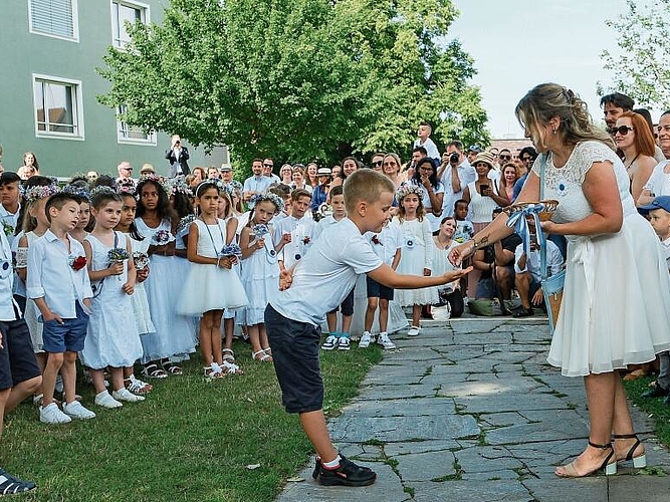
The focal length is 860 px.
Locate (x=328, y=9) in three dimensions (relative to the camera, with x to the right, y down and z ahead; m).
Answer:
(-0.23, -9.07, 32.19)

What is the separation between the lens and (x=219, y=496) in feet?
14.9

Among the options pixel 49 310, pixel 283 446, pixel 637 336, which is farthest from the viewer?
pixel 49 310

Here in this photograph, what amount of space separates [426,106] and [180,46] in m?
17.9

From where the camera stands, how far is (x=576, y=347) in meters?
4.73

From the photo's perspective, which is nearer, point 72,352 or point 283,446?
point 283,446

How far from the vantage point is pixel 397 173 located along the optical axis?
43.4 ft

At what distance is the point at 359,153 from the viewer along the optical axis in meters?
43.4

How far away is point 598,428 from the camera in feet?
15.6

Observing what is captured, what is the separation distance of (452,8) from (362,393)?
4311 cm

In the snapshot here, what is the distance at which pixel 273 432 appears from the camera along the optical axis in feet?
19.3

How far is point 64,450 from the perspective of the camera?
5.62 m

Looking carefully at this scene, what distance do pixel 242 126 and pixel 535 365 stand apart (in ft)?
73.0

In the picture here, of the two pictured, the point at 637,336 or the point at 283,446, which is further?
the point at 283,446

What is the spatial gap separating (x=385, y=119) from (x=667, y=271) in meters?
36.2

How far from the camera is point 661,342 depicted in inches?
185

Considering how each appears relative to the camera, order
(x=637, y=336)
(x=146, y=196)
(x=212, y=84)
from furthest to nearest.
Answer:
(x=212, y=84)
(x=146, y=196)
(x=637, y=336)

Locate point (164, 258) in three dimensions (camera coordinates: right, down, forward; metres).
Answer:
(-1.74, 0.08, 8.75)

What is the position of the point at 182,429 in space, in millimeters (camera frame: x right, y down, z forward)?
(-1082, 1263, 6076)

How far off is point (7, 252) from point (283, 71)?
2461 centimetres

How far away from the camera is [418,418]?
6.38 m

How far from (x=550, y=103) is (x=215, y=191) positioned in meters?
4.52

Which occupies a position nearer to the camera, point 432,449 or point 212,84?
point 432,449
